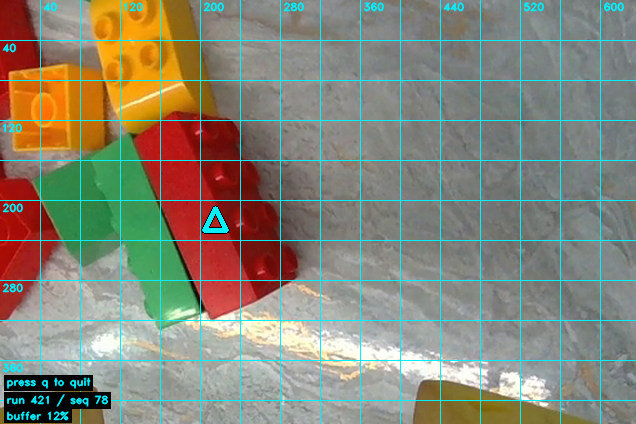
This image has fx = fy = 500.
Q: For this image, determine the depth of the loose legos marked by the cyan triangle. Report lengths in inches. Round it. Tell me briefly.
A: Estimated at 6in.
